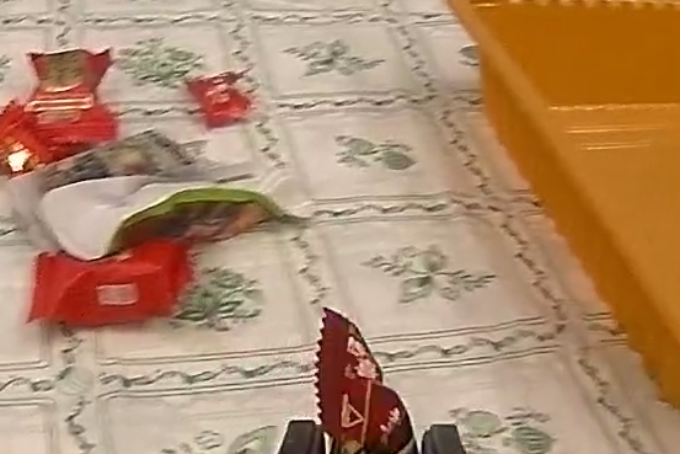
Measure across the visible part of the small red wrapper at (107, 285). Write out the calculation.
Real span ≈ 6.1 cm
Edges: (33, 294), (191, 275)
Apparent span = √((191 - 33)² + (294 - 275)²) = 159 px
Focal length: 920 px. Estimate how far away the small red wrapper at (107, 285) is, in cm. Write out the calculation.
Depth = focal length · real span / apparent span = 920 · 6.1 / 159 = 35.3 cm
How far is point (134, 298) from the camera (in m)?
0.331
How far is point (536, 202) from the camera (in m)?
0.446
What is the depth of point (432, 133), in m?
0.477
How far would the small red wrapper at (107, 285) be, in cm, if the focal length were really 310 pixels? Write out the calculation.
Depth = focal length · real span / apparent span = 310 · 6.1 / 159 = 11.9 cm
